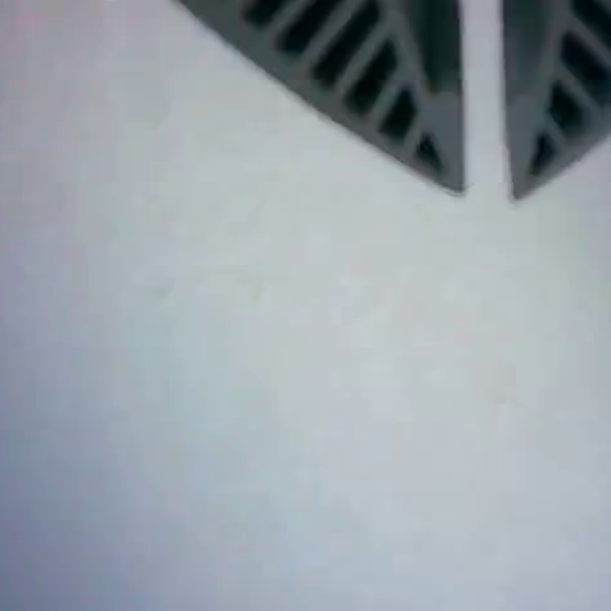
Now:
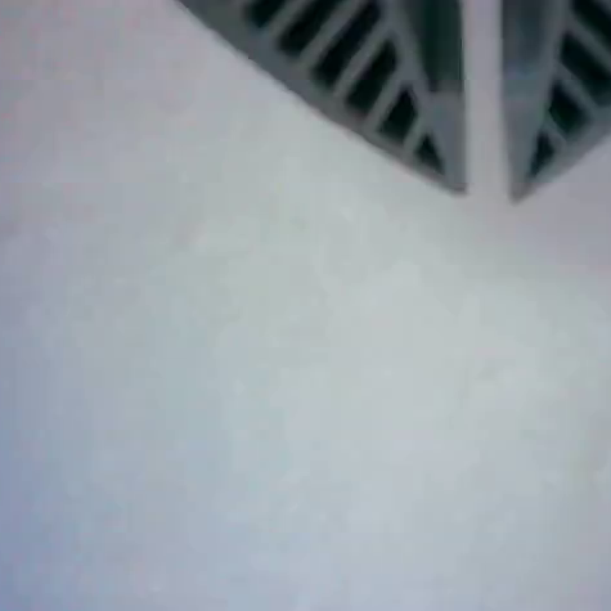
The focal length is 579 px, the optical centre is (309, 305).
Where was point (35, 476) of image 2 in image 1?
[162, 407]
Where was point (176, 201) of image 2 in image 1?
[248, 237]
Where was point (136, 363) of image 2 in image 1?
[225, 338]
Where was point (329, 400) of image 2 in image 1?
[345, 359]
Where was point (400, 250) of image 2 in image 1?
[389, 268]
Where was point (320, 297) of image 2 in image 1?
[339, 297]
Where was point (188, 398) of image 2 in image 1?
[257, 358]
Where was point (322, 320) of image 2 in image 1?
[340, 311]
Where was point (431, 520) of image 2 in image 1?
[406, 428]
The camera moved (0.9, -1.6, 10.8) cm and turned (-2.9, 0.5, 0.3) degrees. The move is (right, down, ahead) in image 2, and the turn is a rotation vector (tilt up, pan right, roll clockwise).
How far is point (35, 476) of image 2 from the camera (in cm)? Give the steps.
In image 1: (162, 407)
Lens distortion: small
Corrected for the turn = (162, 407) rotated by (2.9, -0.5, -0.3) degrees = (158, 378)
Parallax in x = 158 - 35 = 123 px
Pixels from centre = 158 - 309 = -151 px
Depth = (focal length * move right - pixels from centre * move ahead) / parallax = (579 * 0.9 - (-151) * 10.8) / 123 = (521.1 - (-1630.8)) / 123 = 2151.9 / 123 = 17.5 cm
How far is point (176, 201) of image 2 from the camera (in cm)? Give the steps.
In image 1: (248, 237)
Lens distortion: small
Corrected for the turn = (248, 237) rotated by (2.9, -0.5, -0.3) degrees = (242, 207)
Parallax in x = 242 - 176 = 66 px
Pixels from centre = 242 - 309 = -67 px
Depth = (focal length * move right - pixels from centre * move ahead) / parallax = (579 * 0.9 - (-67) * 10.8) / 66 = (521.1 - (-723.6)) / 66 = 1244.7 / 66 = 18.9 cm
